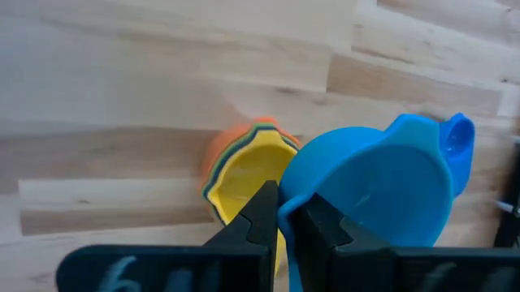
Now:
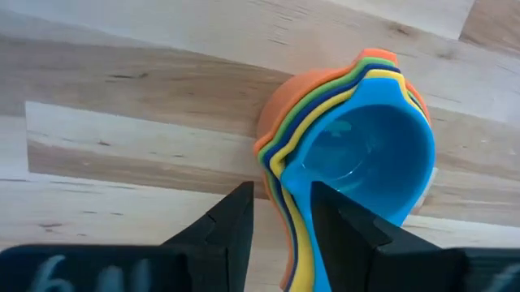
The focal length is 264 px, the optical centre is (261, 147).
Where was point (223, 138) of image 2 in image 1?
[175, 182]
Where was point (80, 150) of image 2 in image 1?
[65, 210]
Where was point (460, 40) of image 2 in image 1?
[327, 92]
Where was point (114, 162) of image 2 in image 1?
[93, 215]
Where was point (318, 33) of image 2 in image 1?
[231, 101]
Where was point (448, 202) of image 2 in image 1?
hidden
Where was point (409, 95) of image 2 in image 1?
[283, 140]
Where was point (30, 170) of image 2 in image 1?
[23, 234]
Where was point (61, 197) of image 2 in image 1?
[50, 250]
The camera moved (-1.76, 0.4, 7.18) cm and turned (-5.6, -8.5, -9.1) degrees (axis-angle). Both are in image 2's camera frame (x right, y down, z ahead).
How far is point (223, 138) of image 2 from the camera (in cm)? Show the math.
In image 1: (175, 182)
Lens distortion: small
With the camera's turn undone = (175, 182) rotated by (5.6, 8.5, 9.1) degrees = (215, 145)
Shift in x = 215 − 223 = -8 px, too small to triangulate
Depth by eye ≈ 16.9 cm
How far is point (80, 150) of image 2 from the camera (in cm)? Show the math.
In image 1: (65, 210)
Lens distortion: small
With the camera's turn undone = (65, 210) rotated by (5.6, 8.5, 9.1) degrees = (117, 153)
Shift in x = 117 − 80 = 37 px
Pixels from centre = 117 − 261 = -144 px
Depth = (focal length × move right − pixels from centre × move ahead) ÷ shift = (264 × (-1.76) − (-144) × 7.18) ÷ 37 = (-464.64 − (-1033.92)) ÷ 37 = 569.28 ÷ 37 = 15.4 cm
